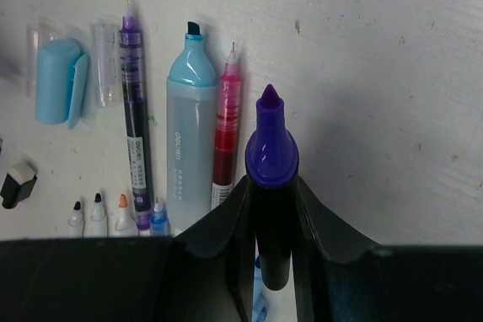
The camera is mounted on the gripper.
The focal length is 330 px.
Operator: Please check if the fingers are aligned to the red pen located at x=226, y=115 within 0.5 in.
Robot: no
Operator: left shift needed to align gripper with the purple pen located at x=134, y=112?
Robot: yes
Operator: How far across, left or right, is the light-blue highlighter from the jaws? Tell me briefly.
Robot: Should be 1.4 in to the left.
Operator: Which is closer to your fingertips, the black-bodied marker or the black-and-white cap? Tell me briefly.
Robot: It would be the black-bodied marker.
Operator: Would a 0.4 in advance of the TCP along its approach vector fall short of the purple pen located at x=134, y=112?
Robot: yes
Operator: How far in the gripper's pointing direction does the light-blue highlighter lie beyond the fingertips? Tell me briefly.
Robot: Still 0.4 in.
